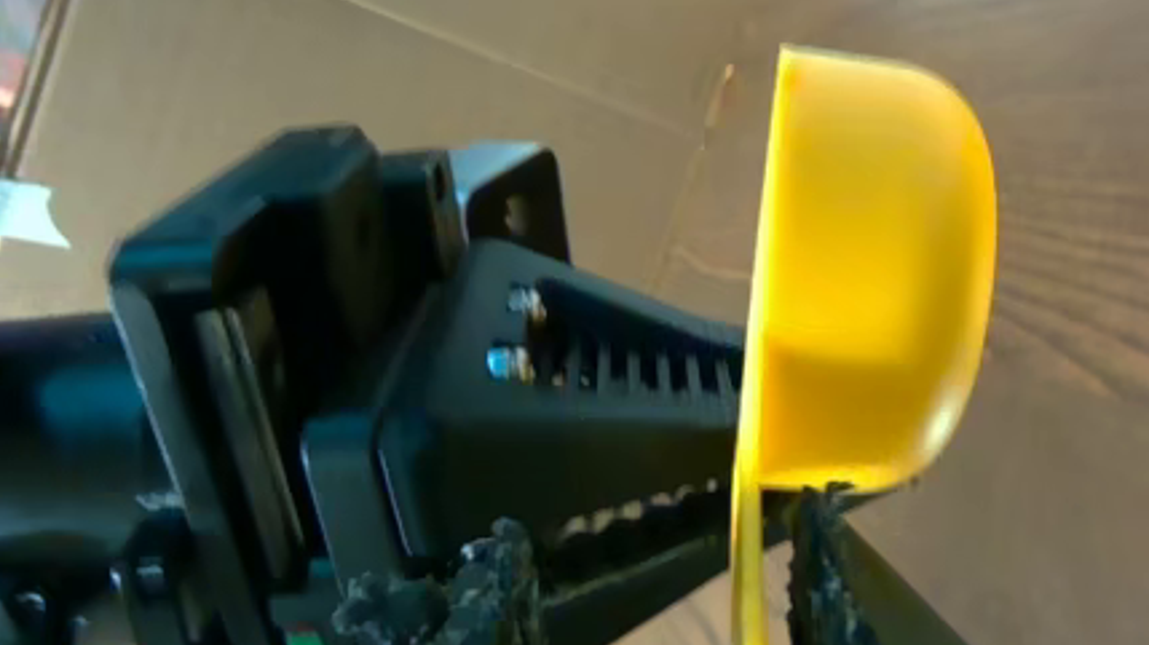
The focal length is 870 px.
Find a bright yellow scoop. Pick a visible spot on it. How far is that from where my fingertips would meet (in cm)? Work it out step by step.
Where the fingertips would meet: at (629, 603), depth ≈ 9.5 cm
Bright yellow scoop: at (874, 260), depth ≈ 9.7 cm
Forward = object depth - fingertip depth = 9.7 - 9.5 = 0.2 cm
Right of the fingertips ≈ 2.7 cm
Down from the fingertips ≈ -3.7 cm
Straight-line distance = √(forward² + right² + down²) = √(0.2² + 2.7² + (-3.7)²) = 4.6 cm
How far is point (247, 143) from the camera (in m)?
0.801
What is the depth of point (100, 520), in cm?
12.1
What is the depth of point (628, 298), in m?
0.153
